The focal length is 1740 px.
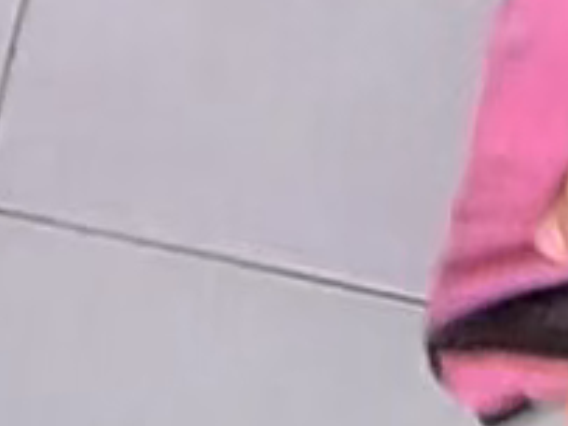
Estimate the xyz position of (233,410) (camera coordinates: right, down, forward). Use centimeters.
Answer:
(-1.8, 7.1, 63.4)

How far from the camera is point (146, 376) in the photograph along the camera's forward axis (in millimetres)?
630

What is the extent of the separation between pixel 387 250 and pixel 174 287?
0.079 metres

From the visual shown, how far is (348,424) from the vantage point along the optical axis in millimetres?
644

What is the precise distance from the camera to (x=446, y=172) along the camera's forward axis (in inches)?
25.59

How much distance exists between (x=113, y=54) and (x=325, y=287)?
119 millimetres

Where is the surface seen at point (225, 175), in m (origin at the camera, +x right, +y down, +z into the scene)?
(-0.022, -0.014, 0.649)

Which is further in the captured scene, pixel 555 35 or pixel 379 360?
pixel 379 360

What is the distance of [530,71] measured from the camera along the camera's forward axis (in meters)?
0.521

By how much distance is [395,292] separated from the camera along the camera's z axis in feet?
2.100

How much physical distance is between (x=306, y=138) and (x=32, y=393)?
0.454ft

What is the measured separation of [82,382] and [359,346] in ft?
0.335

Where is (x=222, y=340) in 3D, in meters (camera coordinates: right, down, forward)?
(-0.022, 0.046, 0.637)

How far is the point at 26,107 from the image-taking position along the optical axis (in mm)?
646

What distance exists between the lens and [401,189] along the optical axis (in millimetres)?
649

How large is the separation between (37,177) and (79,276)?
4.0 centimetres

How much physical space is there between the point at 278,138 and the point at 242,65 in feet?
0.104

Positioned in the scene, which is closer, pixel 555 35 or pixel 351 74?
pixel 555 35

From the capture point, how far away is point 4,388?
2.033 feet

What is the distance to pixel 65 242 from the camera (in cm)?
63.5

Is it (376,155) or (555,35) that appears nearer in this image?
(555,35)
